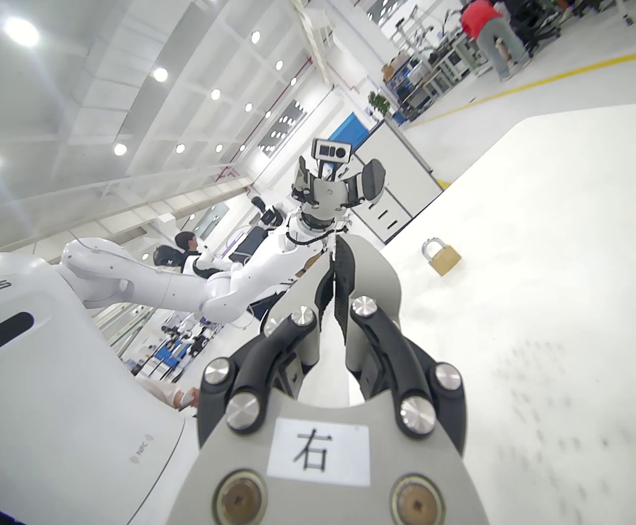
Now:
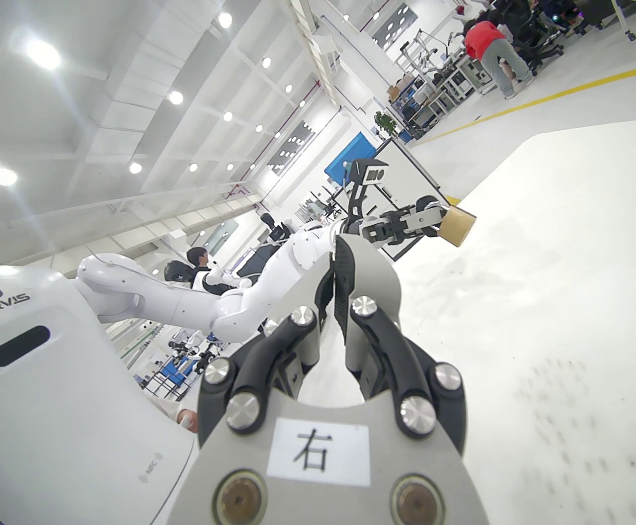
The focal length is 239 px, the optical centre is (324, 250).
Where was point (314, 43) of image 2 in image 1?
[306, 17]
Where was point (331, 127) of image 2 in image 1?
[324, 106]
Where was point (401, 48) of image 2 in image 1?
[397, 25]
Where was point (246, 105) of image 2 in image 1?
[235, 83]
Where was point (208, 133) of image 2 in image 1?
[196, 112]
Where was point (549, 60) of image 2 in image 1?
[546, 42]
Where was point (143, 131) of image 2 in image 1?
[127, 110]
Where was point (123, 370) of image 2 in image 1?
[112, 357]
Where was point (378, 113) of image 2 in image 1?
[372, 93]
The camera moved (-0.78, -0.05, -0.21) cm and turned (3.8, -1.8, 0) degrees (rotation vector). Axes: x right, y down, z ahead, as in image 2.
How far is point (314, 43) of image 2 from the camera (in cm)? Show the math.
Match in image 1: (306, 17)
Lens distortion: too large to triangulate
Depth by eye ≈ 447.9 cm
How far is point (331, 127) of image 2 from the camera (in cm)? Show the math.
Match in image 1: (324, 106)
Lens distortion: small
With the camera's turn undone = (324, 106) rotated by (-3.8, 1.8, 0) degrees = (331, 127)
Parallax in x = 331 − 331 = 0 px, too small to triangulate
Depth by eye ≈ 628.2 cm
